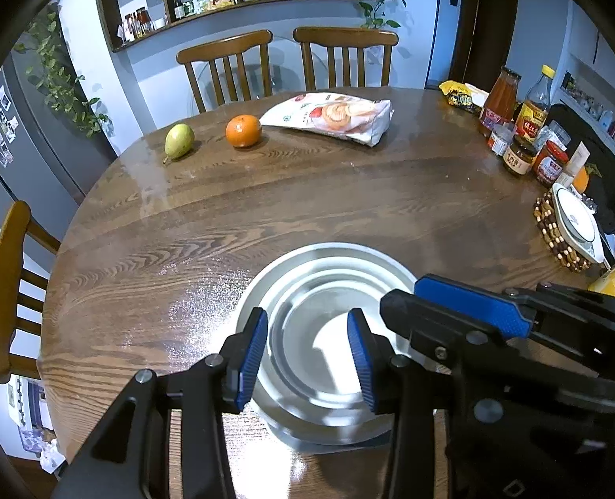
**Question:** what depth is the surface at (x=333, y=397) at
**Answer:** Approx. 0.126 meters

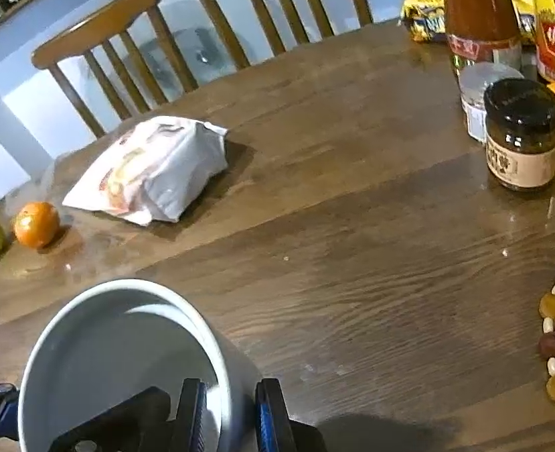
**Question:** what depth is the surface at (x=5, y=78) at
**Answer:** Approx. 1.195 meters

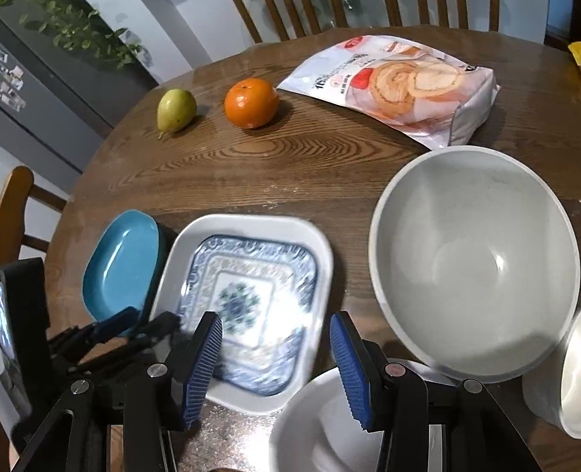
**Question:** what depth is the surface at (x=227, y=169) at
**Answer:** Approx. 0.279 meters

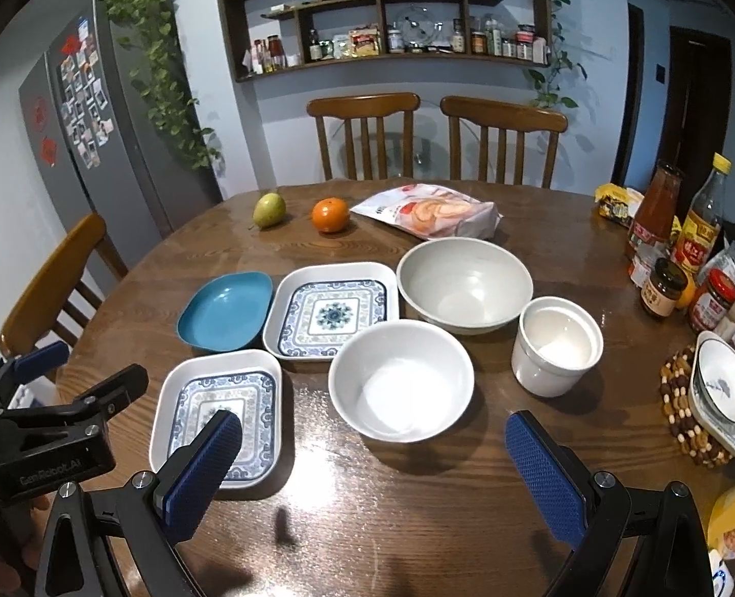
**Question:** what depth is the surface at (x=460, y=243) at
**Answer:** Approx. 0.353 meters

